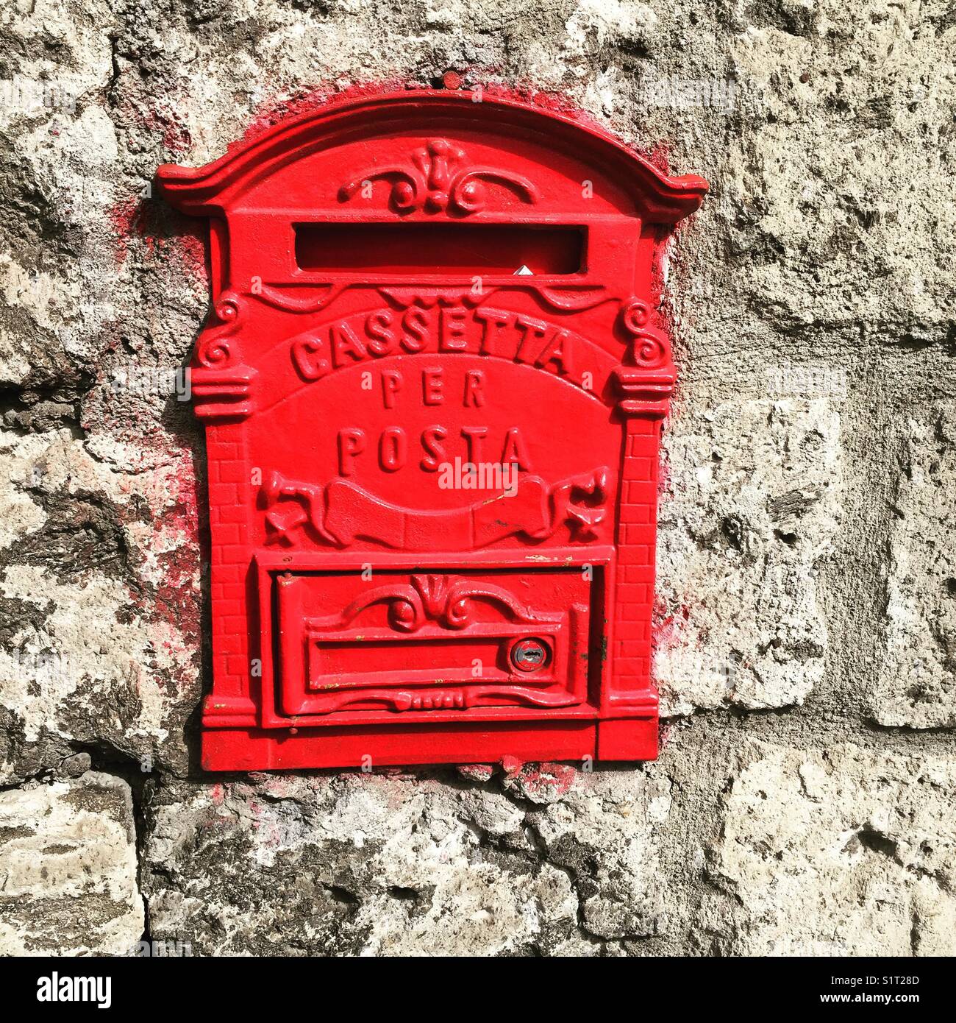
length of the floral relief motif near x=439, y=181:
10.3 cm
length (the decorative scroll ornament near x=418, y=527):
19.0 cm
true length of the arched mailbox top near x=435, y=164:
29.4 cm
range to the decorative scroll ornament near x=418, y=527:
71.4 cm
